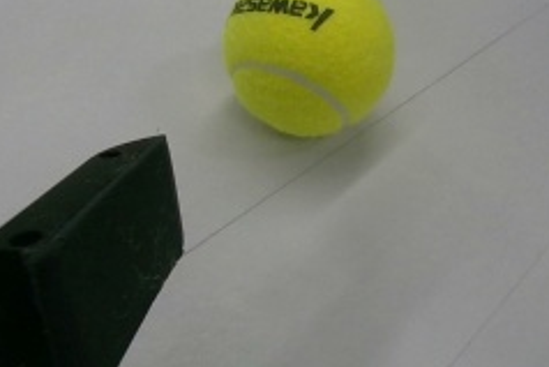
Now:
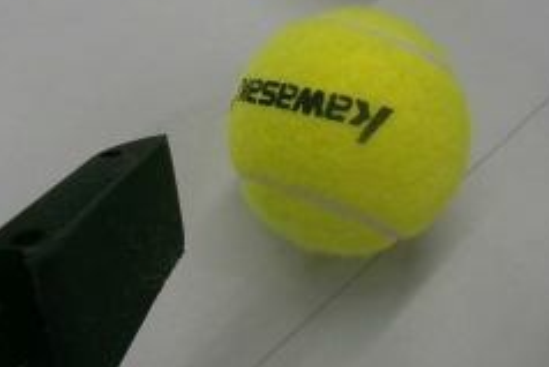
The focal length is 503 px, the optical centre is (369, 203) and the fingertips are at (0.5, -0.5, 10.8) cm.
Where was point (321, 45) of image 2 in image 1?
out of view
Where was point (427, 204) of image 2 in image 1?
[361, 80]
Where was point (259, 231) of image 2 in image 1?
[245, 131]
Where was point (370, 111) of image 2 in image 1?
[319, 11]
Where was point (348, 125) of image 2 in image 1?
[304, 18]
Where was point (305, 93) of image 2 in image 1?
[276, 0]
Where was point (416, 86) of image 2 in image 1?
out of view
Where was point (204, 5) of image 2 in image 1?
out of view
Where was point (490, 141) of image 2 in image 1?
[423, 82]
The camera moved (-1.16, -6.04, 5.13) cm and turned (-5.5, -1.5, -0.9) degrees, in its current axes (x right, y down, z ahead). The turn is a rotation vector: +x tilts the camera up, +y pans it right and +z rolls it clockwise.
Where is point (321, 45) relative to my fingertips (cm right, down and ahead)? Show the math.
Same point in image 1: out of view, so can't triangulate
Depth by eye ≈ 11.3 cm
Right of the camera = (x - centre x) · depth / focal length = (321 - 369) · 11.3 / 503 = -1.1 cm
Down from the camera = (y - centre y) · depth / focal length = (45 - 203) · 11.3 / 503 = -3.5 cm
Offset = (right, down, depth) - fingertips = (-1.1, -3.5, 11.3) - (0.5, -0.5, 10.8) = (-1.6, -3.0, 0.5) cm
Would the fingertips close on that exact spot? no
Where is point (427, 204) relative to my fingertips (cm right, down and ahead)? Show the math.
Same point in image 1: (361, 80)
Lens distortion: small
With the camera's turn undone = (361, 80) rotated by (5.5, 1.5, 0.9) degrees = (377, 27)
Disparity in y = 27 - 204 = -177 px
Pixels from centre = 27 - 203 = -176 px
Depth = (focal length · move down - pixels from centre · move ahead) / disparity = (503 · (-6.04) - (-176) · 5.13) / (-177) = (-3038.12 - (-902.88)) / (-177) = -2135.24 / (-177) = 12.1 cm
Right of the camera = (x - centre x) · depth / focal length = (427 - 369) · 12.1 / 503 = 1.4 cm
Down from the camera = (y - centre y) · depth / focal length = (204 - 203) · 12.1 / 503 = 0.0 cm
Offset = (right, down, depth) - fingertips = (1.4, 0.0, 12.1) - (0.5, -0.5, 10.8) = (0.9, 0.5, 1.3) cm
Would the fingertips close on that exact spot? maybe
